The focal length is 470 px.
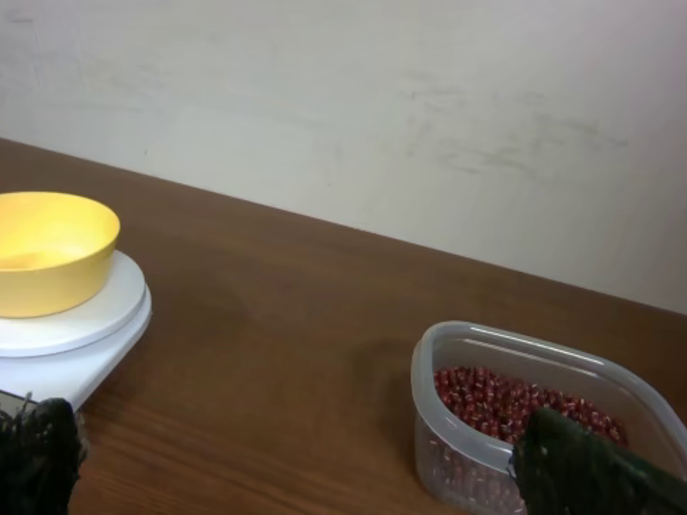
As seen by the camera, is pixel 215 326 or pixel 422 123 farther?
pixel 422 123

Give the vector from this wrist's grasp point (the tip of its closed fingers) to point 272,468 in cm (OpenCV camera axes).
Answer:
(-3.6, 9.6, 19.0)

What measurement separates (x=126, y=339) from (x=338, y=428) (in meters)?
0.163

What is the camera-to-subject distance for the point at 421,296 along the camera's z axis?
0.514m

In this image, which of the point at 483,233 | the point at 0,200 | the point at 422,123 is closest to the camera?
the point at 0,200

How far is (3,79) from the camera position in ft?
2.028

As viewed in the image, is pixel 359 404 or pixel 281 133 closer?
pixel 359 404

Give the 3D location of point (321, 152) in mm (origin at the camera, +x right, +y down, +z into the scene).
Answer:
(-30, -136, 603)

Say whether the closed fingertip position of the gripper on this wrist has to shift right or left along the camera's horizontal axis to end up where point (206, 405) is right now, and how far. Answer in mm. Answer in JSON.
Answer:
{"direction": "left", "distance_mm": 86}

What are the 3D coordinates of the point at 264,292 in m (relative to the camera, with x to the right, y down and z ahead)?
(-0.079, 0.035, 0.453)

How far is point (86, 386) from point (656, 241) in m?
0.633

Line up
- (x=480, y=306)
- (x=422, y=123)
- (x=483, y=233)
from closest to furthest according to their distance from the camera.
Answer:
(x=480, y=306) → (x=422, y=123) → (x=483, y=233)

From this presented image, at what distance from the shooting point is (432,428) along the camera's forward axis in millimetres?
256

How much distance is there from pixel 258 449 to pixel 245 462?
1.3cm

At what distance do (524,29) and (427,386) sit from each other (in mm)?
427

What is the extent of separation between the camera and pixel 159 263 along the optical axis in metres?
0.455

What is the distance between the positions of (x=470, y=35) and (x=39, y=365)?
1.704ft

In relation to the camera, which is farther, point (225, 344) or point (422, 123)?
point (422, 123)

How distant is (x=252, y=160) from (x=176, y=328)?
30.8 centimetres

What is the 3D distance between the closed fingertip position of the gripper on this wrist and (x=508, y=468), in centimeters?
18.8

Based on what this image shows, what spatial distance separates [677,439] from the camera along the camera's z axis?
284mm

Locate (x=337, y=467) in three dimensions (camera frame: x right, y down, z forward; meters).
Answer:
(-0.005, 0.134, 0.298)

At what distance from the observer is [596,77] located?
52.7cm

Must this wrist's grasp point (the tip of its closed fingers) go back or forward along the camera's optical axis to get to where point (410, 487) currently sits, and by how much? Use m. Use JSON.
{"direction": "forward", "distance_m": 0.203}

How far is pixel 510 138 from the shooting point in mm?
566

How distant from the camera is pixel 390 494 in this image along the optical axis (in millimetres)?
290

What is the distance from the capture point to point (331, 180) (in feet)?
2.024
